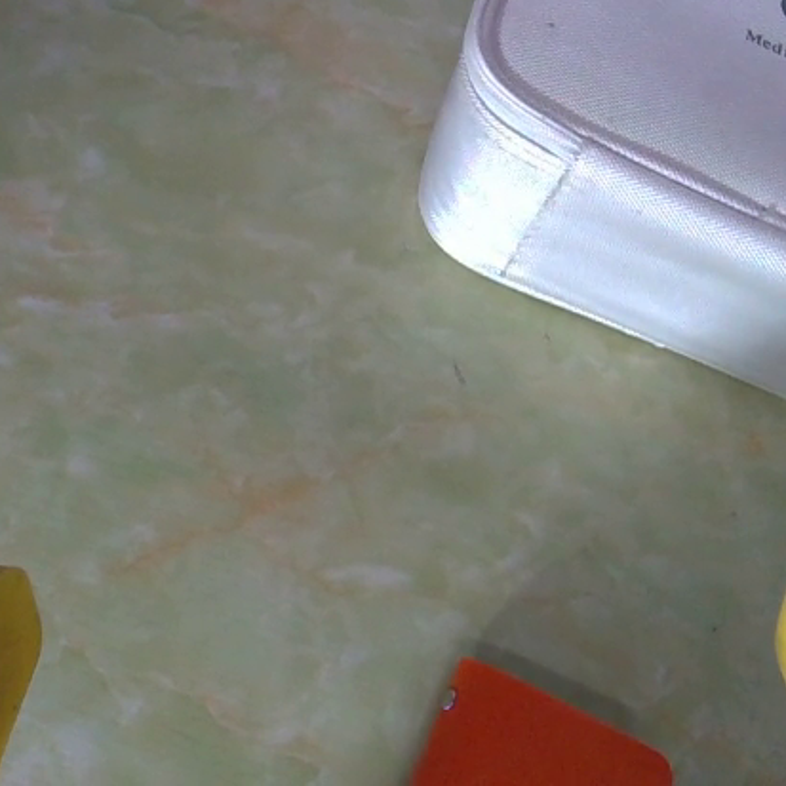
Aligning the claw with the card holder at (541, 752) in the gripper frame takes 0.043 m to the right and 0.159 m down.
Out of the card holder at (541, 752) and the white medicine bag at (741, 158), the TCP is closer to the card holder.
